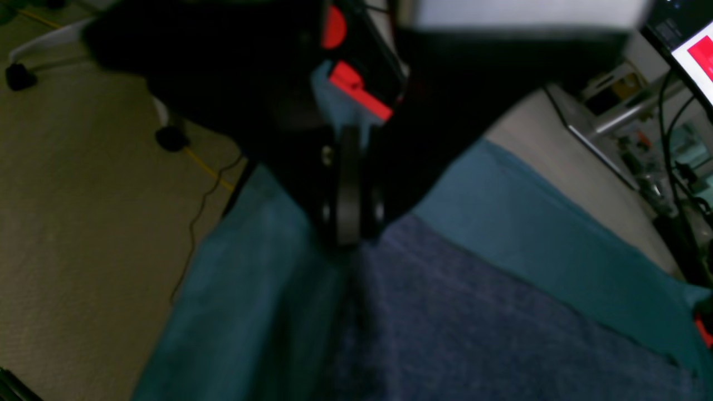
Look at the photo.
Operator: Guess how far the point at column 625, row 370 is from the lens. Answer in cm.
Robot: Its depth is about 20 cm.
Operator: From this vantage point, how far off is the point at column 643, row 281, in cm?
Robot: About 34 cm from the camera.
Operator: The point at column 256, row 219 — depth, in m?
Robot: That's 0.11 m.
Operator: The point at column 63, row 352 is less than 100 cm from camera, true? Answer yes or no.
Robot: yes
